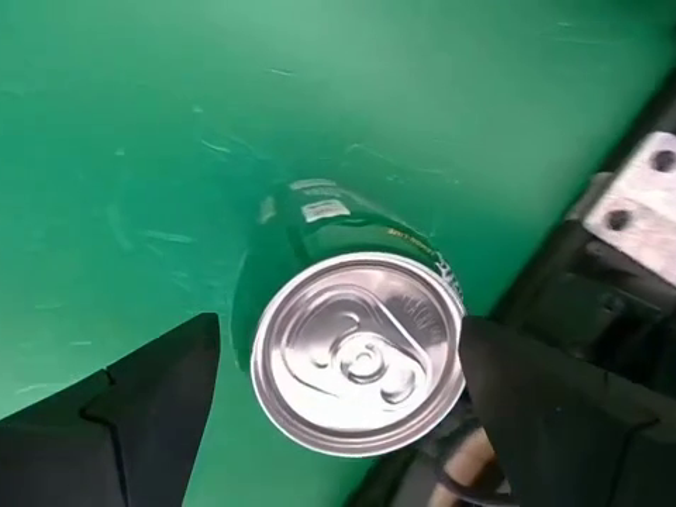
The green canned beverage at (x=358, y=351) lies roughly 0.8 centimeters from the fingertips.
